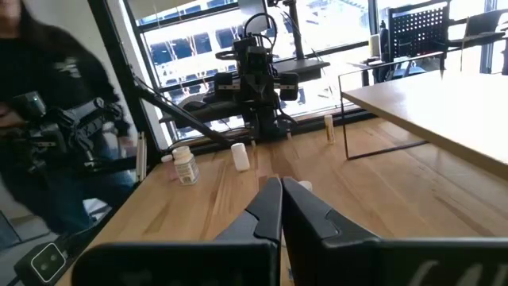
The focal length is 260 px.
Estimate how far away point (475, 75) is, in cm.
39.7
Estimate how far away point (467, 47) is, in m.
2.26
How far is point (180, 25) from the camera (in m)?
3.05
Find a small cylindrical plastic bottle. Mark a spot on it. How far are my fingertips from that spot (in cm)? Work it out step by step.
Where the fingertips would meet: at (284, 187), depth ~ 10.9 cm
Small cylindrical plastic bottle: at (186, 166), depth ~ 58.2 cm
Forward = object depth - fingertip depth = 58.2 - 10.9 = 47.3 cm
Right of the fingertips ~ -17.7 cm
Down from the fingertips ~ 3.3 cm
Total distance = sqrt(forward**2 + right**2 + down**2) = sqrt(47.3**2 + (-17.7)**2 + 3.3**2) = 50.6 cm
